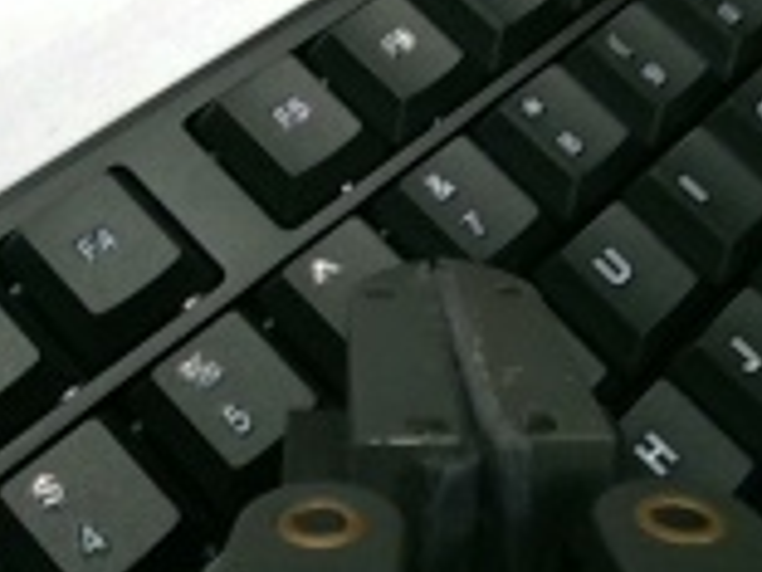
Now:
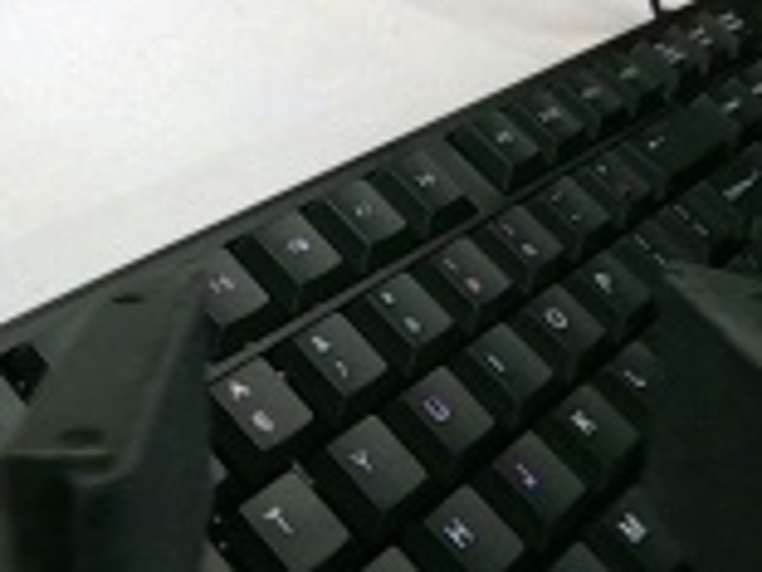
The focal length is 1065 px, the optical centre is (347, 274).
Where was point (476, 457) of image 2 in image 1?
[671, 331]
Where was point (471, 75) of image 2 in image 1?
out of view
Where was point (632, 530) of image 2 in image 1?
out of view
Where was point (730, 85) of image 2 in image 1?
out of view
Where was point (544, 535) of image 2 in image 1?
out of view
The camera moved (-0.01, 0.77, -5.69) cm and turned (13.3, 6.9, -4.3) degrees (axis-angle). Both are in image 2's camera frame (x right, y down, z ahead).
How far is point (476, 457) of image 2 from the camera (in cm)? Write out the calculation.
Match in image 1: (671, 331)
Lens distortion: small
Without the rotation = (671, 331) rotated by (-13.3, -6.9, 4.3) degrees = (531, 601)
Parallax in y = 601 - 457 = 144 px
Pixels from centre = 601 - 274 = 327 px
Depth = (focal length * move down - pixels from centre * move ahead) / parallax = (1065 * 0.77 - 327 * (-5.69)) / 144 = (820.05 - (-1860.63)) / 144 = 2680.68 / 144 = 18.6 cm
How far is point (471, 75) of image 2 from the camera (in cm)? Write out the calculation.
Match in image 1: out of view, so can't triangulate
Estimated depth ≈ 29.3 cm
